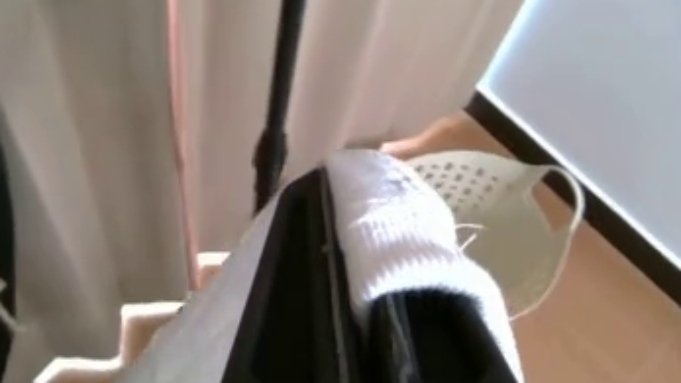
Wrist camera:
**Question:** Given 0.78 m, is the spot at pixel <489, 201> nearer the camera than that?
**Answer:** no

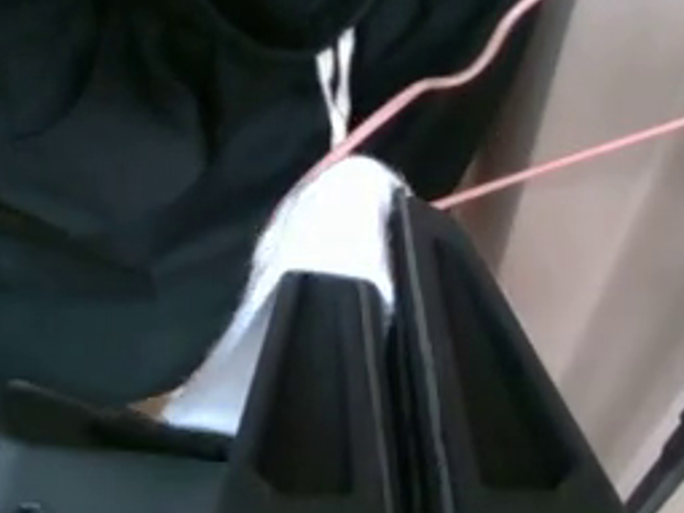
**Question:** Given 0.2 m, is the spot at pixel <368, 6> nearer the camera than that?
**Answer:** no

